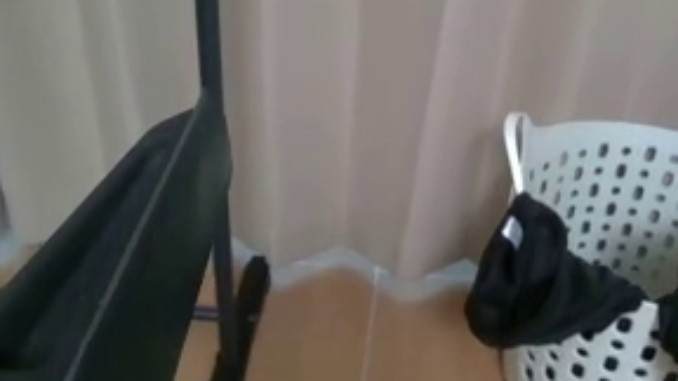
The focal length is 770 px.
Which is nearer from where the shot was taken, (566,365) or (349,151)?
(566,365)

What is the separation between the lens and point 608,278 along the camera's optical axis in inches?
30.36

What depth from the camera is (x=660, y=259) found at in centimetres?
114.4

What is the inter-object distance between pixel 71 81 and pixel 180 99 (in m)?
0.15

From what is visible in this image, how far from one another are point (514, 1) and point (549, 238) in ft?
1.08

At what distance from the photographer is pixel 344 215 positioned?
124.4 cm

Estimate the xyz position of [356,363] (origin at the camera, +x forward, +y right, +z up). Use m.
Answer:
(1.119, 0.031, -0.248)

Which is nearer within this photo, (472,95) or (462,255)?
(472,95)

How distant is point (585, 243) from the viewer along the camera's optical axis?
1.16 meters

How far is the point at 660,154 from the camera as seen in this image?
1.06 metres

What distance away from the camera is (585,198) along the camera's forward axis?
1.11 m

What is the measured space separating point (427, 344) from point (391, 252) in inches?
6.02

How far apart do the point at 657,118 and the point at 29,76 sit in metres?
0.86

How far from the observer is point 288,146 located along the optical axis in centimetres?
109.9

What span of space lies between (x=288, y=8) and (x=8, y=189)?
0.51 metres

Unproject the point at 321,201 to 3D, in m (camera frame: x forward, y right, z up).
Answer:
(1.208, -0.021, -0.016)

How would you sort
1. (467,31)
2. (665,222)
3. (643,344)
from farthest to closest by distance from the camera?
(665,222), (467,31), (643,344)

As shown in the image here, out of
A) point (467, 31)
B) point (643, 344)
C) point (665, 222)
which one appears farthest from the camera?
point (665, 222)

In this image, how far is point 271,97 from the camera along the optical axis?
3.393 feet

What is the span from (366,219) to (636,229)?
0.42 m

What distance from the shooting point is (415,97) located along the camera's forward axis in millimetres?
1030

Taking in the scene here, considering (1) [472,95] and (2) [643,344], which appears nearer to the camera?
(2) [643,344]

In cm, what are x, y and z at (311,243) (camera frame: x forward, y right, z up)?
(125.3, -3.7, -8.5)
